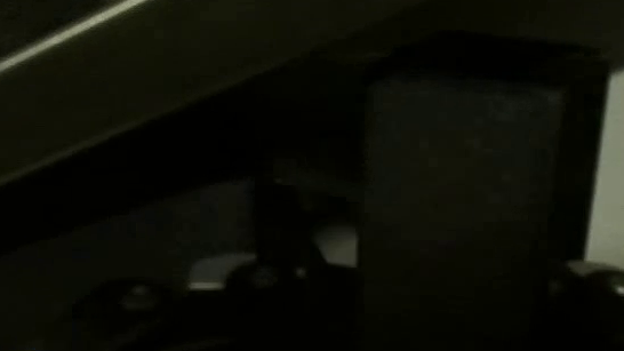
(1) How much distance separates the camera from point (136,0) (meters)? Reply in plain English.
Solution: Relative to the camera, point (136,0) sits at a depth of 0.117 m.
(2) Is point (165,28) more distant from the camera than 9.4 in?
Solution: No.
